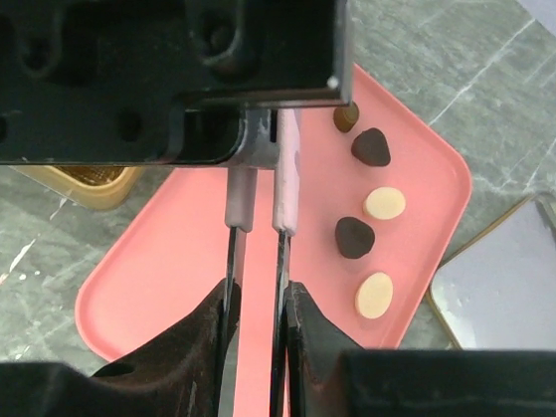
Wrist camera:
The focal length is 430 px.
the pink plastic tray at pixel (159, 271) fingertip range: 17.4 cm
